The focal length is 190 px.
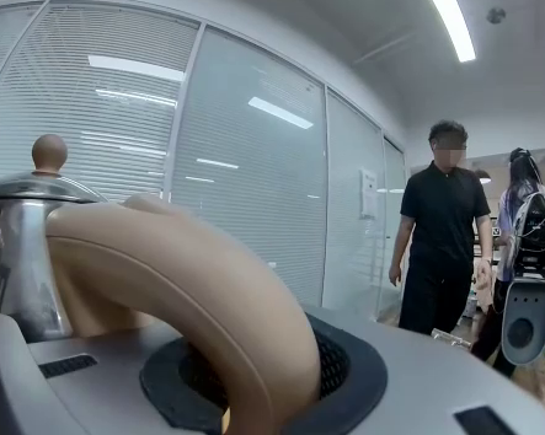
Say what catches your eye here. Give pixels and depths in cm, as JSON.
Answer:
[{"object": "handle", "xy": [207, 313], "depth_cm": 5.9}]

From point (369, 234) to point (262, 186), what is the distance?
133.2cm

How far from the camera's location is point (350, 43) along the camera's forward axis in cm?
179.3

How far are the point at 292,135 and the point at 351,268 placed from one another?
1.232 metres

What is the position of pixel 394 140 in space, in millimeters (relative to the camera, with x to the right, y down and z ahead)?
(1780, -1101, 2308)

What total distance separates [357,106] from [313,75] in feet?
2.212

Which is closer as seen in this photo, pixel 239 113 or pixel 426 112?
pixel 239 113

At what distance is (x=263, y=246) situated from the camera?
1059 millimetres

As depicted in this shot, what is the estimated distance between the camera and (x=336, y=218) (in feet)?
4.729

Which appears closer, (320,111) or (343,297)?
(320,111)

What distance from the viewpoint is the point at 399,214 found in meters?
2.363

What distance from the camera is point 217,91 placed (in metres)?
0.880

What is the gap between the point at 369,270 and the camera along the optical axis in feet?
5.919

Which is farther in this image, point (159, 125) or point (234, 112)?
point (234, 112)

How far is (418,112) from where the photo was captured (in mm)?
2460

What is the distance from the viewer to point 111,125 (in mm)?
604

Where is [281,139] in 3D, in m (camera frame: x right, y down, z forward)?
(0.057, -0.500, 1.130)

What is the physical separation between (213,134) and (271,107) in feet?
1.509
